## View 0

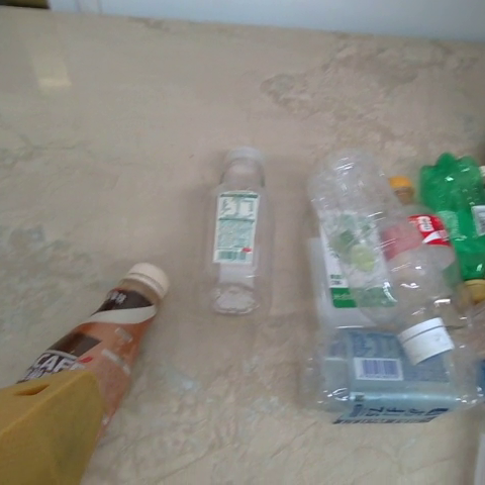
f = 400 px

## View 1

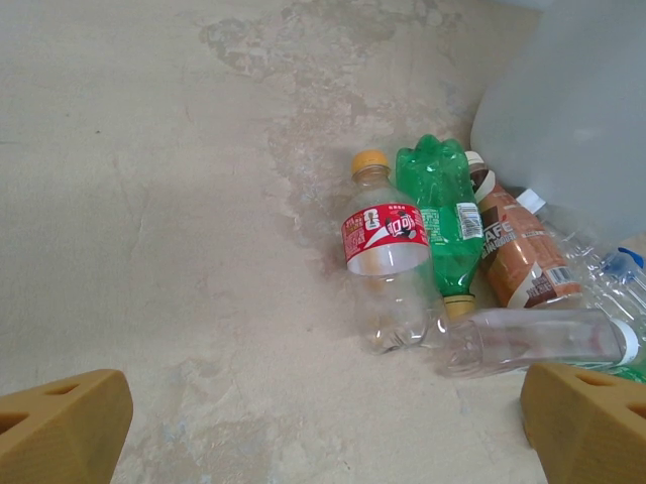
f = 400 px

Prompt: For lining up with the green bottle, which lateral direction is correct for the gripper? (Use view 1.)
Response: right

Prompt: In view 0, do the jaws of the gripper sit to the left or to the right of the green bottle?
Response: left

